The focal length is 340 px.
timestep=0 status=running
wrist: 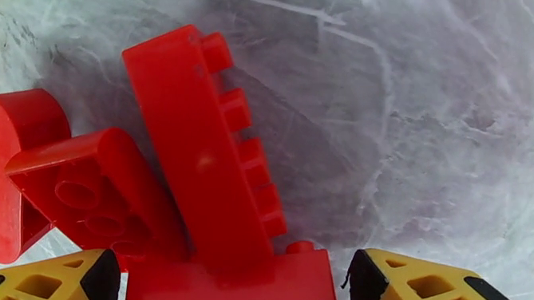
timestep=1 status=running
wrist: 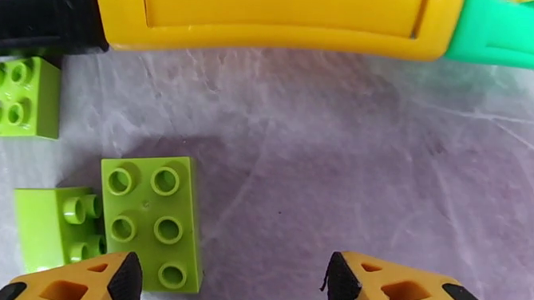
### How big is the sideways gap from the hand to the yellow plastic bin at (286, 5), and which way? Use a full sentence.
In the left-right direction, the yellow plastic bin at (286, 5) is displaced from the claw by 15 millimeters right.

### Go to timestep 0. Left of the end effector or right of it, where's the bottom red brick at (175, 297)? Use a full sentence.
Compared with the jaws, the bottom red brick at (175, 297) is off to the left.

